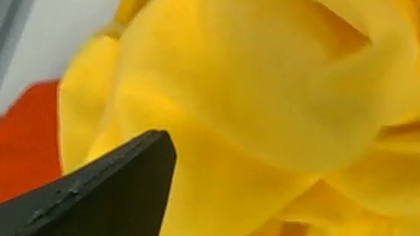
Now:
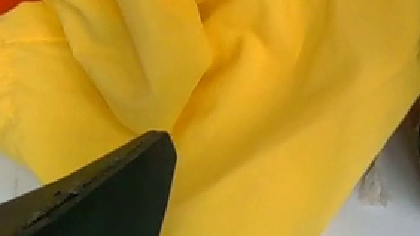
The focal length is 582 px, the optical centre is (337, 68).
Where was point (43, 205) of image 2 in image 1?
on the gripper
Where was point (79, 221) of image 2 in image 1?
on the gripper
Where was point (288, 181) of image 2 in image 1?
out of view
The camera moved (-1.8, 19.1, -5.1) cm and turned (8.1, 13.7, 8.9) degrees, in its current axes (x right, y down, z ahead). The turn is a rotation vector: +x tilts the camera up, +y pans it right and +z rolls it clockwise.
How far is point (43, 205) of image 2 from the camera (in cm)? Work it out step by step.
Match in image 1: it moves with the camera, so can't triangulate
Depth by eye ~ 9.4 cm
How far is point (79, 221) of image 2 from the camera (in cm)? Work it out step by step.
Match in image 1: it moves with the camera, so can't triangulate
Depth by eye ~ 9.7 cm
